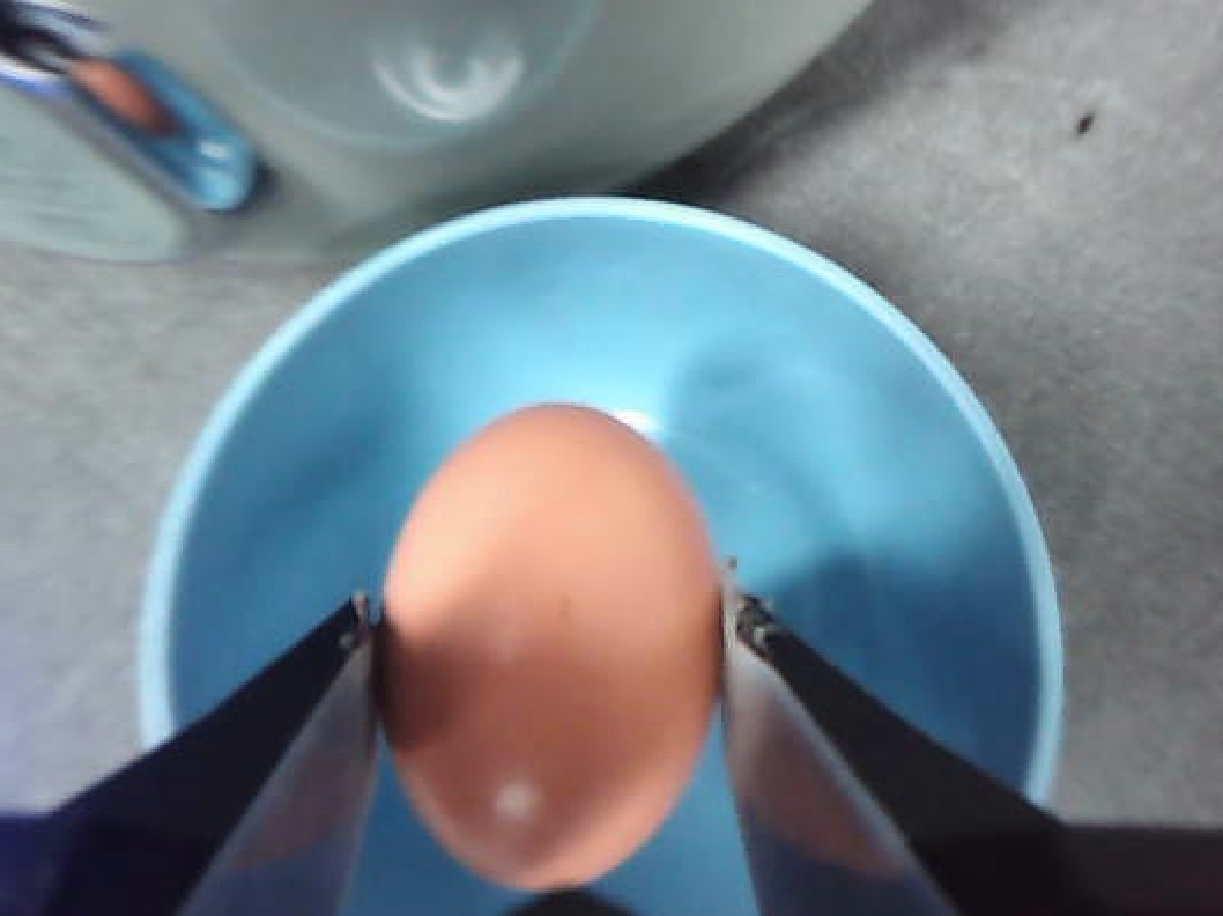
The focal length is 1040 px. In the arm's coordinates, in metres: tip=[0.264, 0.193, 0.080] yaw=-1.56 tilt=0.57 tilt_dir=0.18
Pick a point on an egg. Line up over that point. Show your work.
Egg: at (549, 646)
Going straight down, the gripper lands at: (561, 673)
Error right in the picture ~ 0.000 m
Error up in the picture ~ 0.003 m
Picture right, in the arm's axes = (cos(yaw), sin(yaw)) = (cos(-1.56), sin(-1.56)) = (0.011, -1.000)
Picture up, in the arm's axes = (-sin(yaw), cos(yaw)) = (1.000, 0.011)
Move = error right * picture right + error up * picture up = 0.000 * (0.011, -1.000) + 0.003 * (1.000, 0.011) = (0.003, 0.000) m
New position = tip + move = (0.264, 0.193) + (0.003, 0.000) = (0.267, 0.193) m
Length of the move = sqrt(0.003**2 + 0.000**2) = 0.003 m
Lined up already (within 0.02 m)? 0.003 < 0.02, so yes
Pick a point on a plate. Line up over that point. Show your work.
Plate: at (884, 473)
Going straight down, the gripper lands at: (561, 673)
Error right in the picture ~ 0.045 m
Error up in the picture ~ 0.029 m
Picture right, in the arm's axes = (cos(yaw), sin(yaw)) = (cos(-1.56), sin(-1.56)) = (0.011, -1.000)
Picture up, in the arm's axes = (-sin(yaw), cos(yaw)) = (1.000, 0.011)
Move = error right * picture right + error up * picture up = 0.045 * (0.011, -1.000) + 0.029 * (1.000, 0.011) = (0.029, -0.045) m
New position = tip + move = (0.264, 0.193) + (0.029, -0.045) = (0.293, 0.148) m
Length of the move = sqrt(0.029**2 + (-0.045)**2) = 0.054 m
Lined up already (within 0.02 m)? 0.054 >= 0.02, so no
